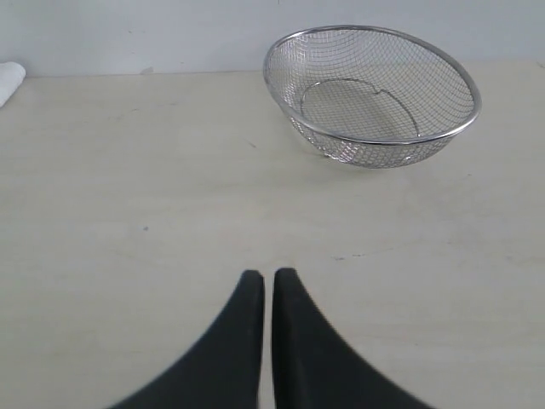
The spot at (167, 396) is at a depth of 6.1 cm.
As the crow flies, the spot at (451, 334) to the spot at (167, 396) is 27.4 cm.
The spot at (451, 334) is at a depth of 28.7 cm.
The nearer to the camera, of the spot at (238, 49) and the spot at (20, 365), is the spot at (20, 365).
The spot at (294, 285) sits 10.2 cm from the camera.
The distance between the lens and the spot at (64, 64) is 65.7 cm.
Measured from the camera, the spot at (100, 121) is 55.1 cm away.
